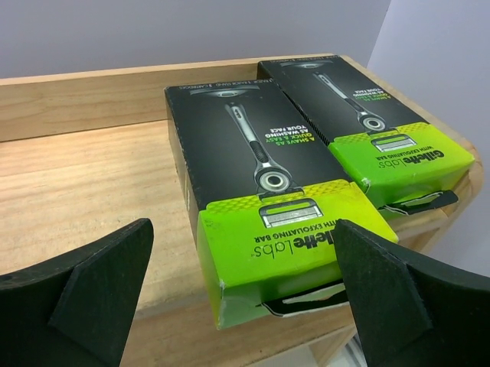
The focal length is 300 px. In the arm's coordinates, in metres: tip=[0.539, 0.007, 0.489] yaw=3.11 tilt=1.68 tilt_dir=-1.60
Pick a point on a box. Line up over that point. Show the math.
Box: at (268, 193)
Going straight down, the gripper lands at: (237, 228)
Error right in the picture ≈ 0.018 m
Error up in the picture ≈ 0.027 m
Picture right, in the arm's axes = (cos(yaw), sin(yaw)) = (cos(3.11), sin(3.11)) = (-1.000, 0.032)
Picture up, in the arm's axes = (-sin(yaw), cos(yaw)) = (-0.032, -1.000)
Move = error right * picture right + error up * picture up = 0.018 * (-1.000, 0.032) + 0.027 * (-0.032, -1.000) = (-0.019, -0.026) m
Goal = tip + move = (0.539, 0.007) + (-0.019, -0.026) = (0.520, -0.019) m
Distance to move = sqrt((-0.019)^2 + (-0.026)^2) = 0.032 m
Lined up before the move (within 0.02 m)? 0.032 >= 0.02, so no
